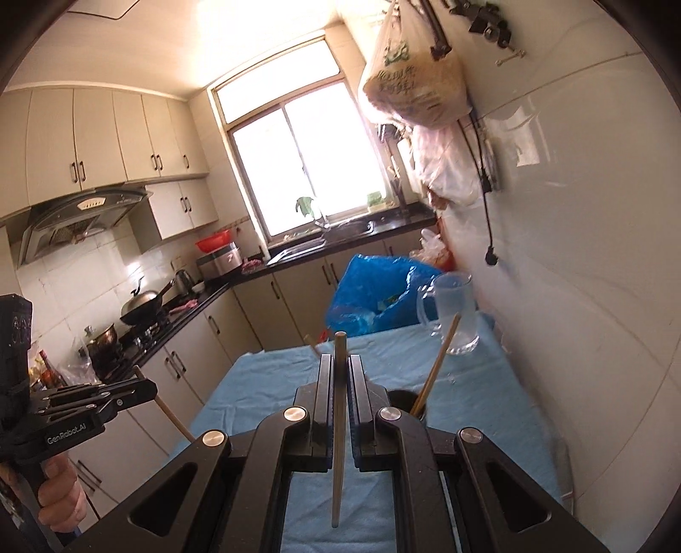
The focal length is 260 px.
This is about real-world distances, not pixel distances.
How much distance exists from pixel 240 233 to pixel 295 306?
0.94 m

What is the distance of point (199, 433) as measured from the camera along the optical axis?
0.48 metres

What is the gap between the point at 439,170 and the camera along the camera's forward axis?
0.60 m

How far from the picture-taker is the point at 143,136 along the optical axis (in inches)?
47.66

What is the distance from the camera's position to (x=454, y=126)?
0.50 m

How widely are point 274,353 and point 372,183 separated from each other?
1.67 m

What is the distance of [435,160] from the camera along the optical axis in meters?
0.59

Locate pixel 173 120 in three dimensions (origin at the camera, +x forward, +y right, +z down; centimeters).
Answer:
(151.1, -136.4, -147.0)

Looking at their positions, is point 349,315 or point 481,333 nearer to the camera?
point 481,333

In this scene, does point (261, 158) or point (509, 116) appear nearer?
point (509, 116)

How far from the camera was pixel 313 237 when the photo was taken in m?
2.06

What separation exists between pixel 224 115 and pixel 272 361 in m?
2.34

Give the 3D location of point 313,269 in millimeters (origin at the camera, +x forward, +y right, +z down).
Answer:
(1623, -138, -158)

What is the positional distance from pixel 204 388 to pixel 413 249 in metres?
1.46

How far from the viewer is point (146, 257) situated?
1604 mm

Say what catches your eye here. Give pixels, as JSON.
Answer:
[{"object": "pale chopstick", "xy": [339, 426]}]

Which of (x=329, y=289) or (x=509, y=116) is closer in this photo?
(x=509, y=116)

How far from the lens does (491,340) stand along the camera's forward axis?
0.47 meters
